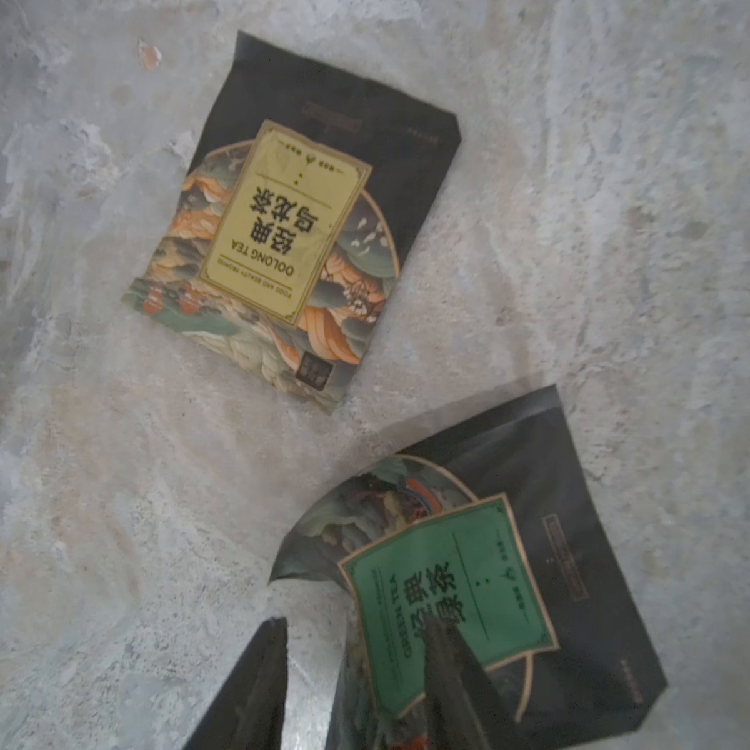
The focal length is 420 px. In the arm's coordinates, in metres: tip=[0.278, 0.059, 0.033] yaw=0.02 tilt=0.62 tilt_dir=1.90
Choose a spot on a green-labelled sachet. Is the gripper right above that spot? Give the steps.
Green-labelled sachet: pixel (461, 585)
Spot straight below the gripper: (368, 617)
Gap right in the picture ≈ 0.023 m
Gap up in the picture ≈ 0.007 m
Picture right, in the arm's axes = (cos(yaw), sin(yaw)) = (cos(0.02), sin(0.02)) = (1.000, 0.020)
Picture up, in the arm's axes = (-sin(yaw), cos(yaw)) = (-0.020, 1.000)
Move = gap right * picture right + gap up * picture up = 0.023 * (1.000, 0.020) + 0.007 * (-0.020, 1.000) = (0.023, 0.007) m
New position = tip + move = (0.278, 0.059) + (0.023, 0.007) = (0.301, 0.066) m
Distance to move = sqrt(0.023^2 + 0.007^2) = 0.024 m
Lined up (within 0.02 m)? 0.024 >= 0.02, so no
